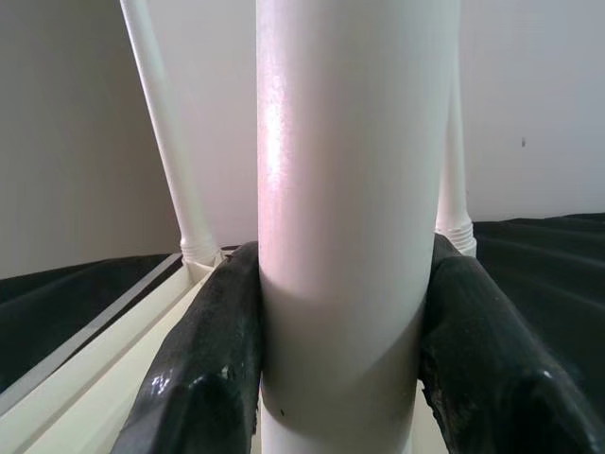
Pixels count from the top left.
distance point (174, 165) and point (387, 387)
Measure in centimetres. The estimated distance from point (387, 387) to point (174, 165) is 49.0 centimetres.
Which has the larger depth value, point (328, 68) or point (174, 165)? Of the pair point (328, 68) and point (174, 165), the one farther out is point (174, 165).
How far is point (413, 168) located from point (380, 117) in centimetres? Point (413, 168) and point (380, 117) sit about 1.0 centimetres from each other.
